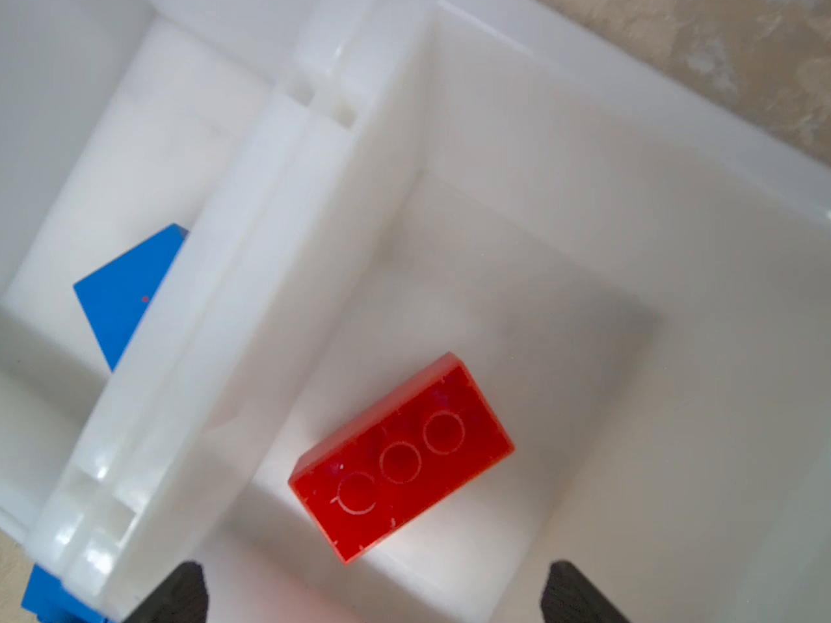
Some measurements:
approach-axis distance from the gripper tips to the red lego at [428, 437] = 4.8 cm.
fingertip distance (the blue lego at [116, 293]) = 11.4 cm.
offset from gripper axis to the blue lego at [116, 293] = 8.1 cm left, 3.8 cm up.
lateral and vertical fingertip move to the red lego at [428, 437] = 1.8 cm right, 0.2 cm up.
